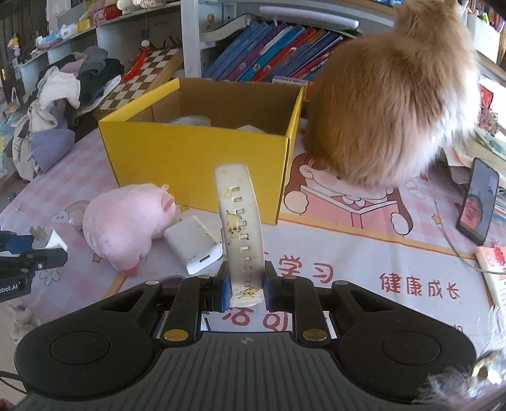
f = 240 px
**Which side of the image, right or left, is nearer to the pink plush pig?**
left

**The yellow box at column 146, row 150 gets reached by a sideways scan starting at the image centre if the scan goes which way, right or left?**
left

